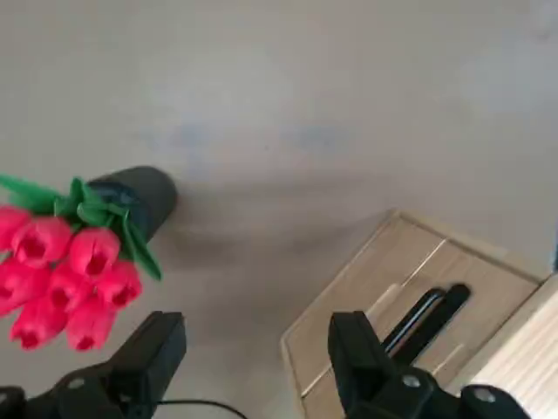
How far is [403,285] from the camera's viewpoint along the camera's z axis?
47.1 cm

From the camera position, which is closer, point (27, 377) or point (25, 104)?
point (25, 104)

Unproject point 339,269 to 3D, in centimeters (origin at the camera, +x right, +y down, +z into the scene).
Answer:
(10.8, 10.5, 62.8)

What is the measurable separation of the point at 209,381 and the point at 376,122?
56.8cm

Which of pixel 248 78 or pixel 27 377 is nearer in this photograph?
pixel 248 78

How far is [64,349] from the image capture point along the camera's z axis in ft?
1.930

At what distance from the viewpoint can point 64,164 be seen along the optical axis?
1.716ft

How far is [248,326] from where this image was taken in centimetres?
62.8

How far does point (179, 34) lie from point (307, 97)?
8.57 inches

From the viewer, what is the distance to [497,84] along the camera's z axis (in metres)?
0.591

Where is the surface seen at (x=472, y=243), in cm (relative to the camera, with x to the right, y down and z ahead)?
(23.9, 3.8, 42.0)

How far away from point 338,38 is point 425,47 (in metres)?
0.151

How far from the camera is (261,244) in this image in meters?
0.597

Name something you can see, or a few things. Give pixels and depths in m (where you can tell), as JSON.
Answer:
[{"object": "tulip", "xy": [60, 279], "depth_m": 0.240}, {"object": "wooden drawer box", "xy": [410, 297]}, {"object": "black vase", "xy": [144, 199], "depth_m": 0.382}]

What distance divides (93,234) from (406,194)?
0.524 metres

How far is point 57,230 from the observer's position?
23.2 cm

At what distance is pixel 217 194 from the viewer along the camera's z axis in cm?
56.6

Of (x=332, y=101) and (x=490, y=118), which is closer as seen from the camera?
(x=332, y=101)
